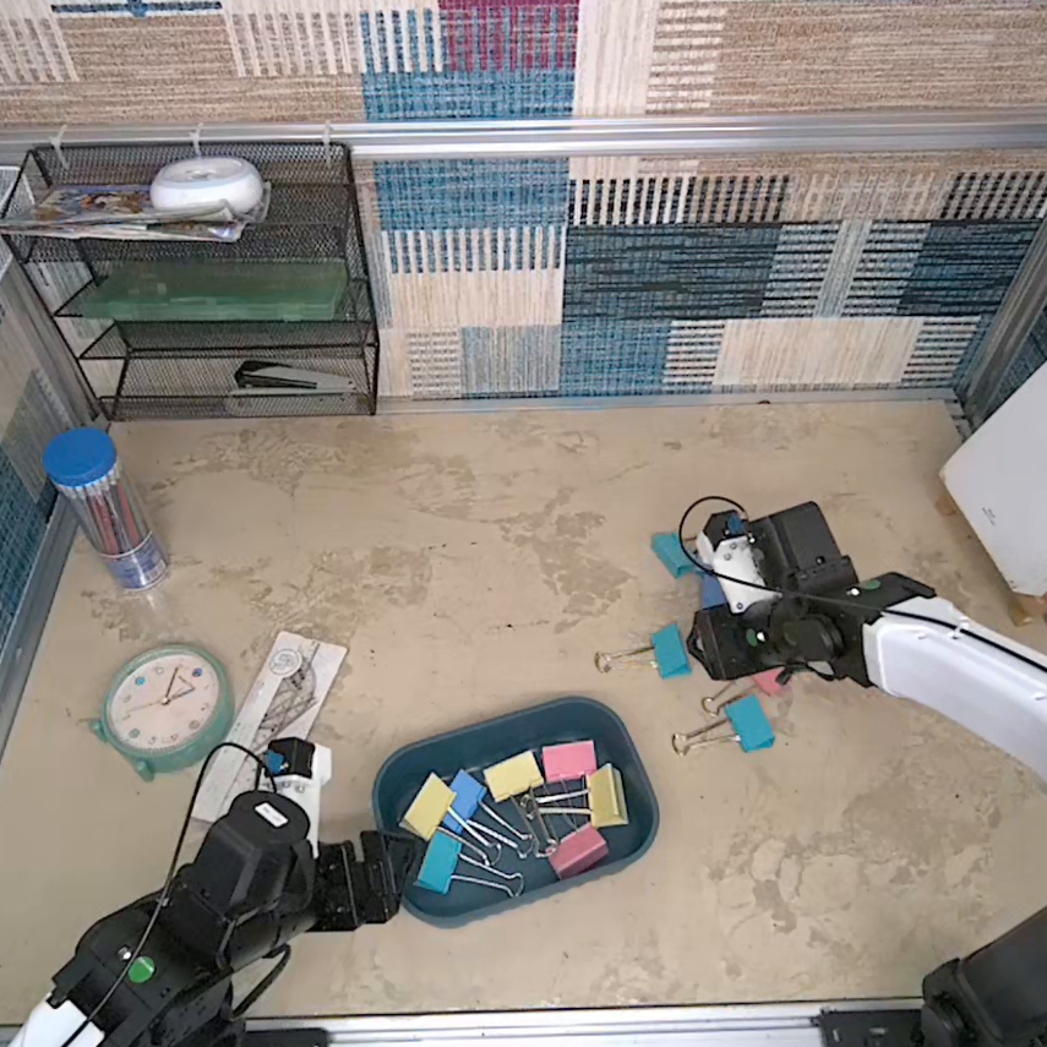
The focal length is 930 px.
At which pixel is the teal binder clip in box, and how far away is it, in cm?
(442, 852), 84.5 cm
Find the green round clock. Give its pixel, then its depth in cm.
(168, 707), 93.6 cm
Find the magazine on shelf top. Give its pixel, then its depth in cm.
(217, 206), 80.7 cm
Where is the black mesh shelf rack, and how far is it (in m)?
(229, 281), 1.086 m
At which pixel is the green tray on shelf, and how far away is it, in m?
(218, 293), 0.985 m
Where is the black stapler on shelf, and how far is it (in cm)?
(252, 372), 111.7 cm
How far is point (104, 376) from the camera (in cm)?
120.1
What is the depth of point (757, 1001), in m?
0.794
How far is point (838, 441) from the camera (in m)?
1.189
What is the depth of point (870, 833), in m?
0.875
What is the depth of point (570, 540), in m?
1.093
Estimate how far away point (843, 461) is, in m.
1.170
